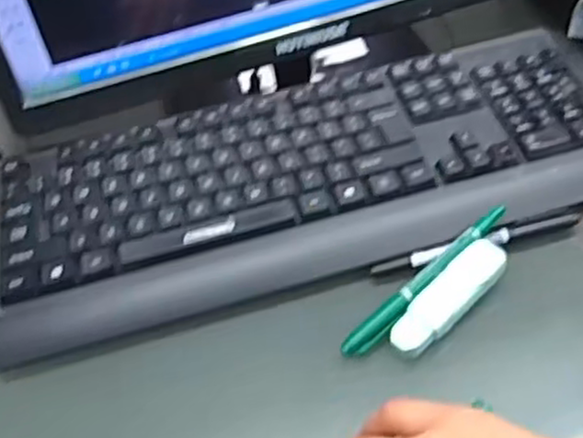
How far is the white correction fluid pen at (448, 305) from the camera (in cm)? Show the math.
Edges: (396, 350), (500, 246)
True span across the line of sight ≈ 8.8 cm
Apparent span = √((500 − 396)² + (350 − 246)²) = 147 px
Focal length ≈ 720 px
Distance from the camera = focal length × true span ÷ apparent span = 720 × 8.8 ÷ 147 = 43.1 cm
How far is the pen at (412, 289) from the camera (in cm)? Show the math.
Edges: (344, 355), (505, 210)
True span across the line of sight ≈ 13.3 cm
Apparent span = √((505 − 344)² + (355 − 210)²) = 217 px
Distance from the camera = focal length × true span ÷ apparent span = 720 × 13.3 ÷ 217 = 44.1 cm
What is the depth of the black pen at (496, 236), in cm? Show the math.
Edges: (370, 272), (580, 215)
True span across the line of sight ≈ 14.0 cm
Apparent span = √((580 − 370)² + (272 − 215)²) = 218 px
Distance from the camera = focal length × true span ÷ apparent span = 720 × 14.0 ÷ 218 = 46.2 cm
